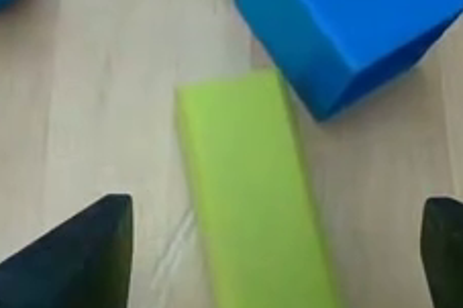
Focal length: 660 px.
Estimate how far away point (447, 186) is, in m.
0.15
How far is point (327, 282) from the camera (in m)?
0.13
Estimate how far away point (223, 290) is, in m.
0.13
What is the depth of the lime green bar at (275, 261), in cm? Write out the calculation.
Real size ≈ 2.4 cm
Endpoints: (209, 278), (327, 248)
Size in pixels = √((327 - 209)² + (278 - 248)²) = 122 px
Distance = focal length · real size / size in pixels = 660 · 2.4 / 122 = 13.0 cm
